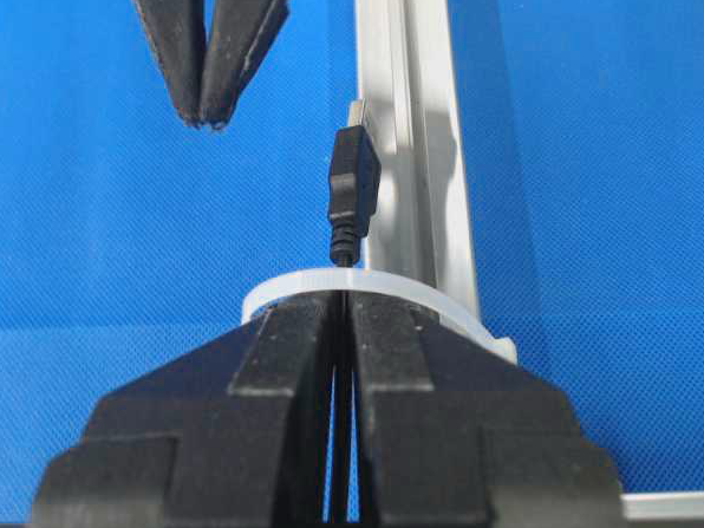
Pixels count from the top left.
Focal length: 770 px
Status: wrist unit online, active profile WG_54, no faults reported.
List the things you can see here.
Black cable and plug, white curved piece, dark gripper fingers, metal rails, blue textured surface
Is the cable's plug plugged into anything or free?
Free, not plugged in
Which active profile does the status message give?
The active profile is WG_54.
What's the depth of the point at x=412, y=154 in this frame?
22.6 centimetres
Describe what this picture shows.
A black cable with a USB-style plug passes through a white curved piece by dark gripper fingers, with silver metal rails and a blue textured surface behind.
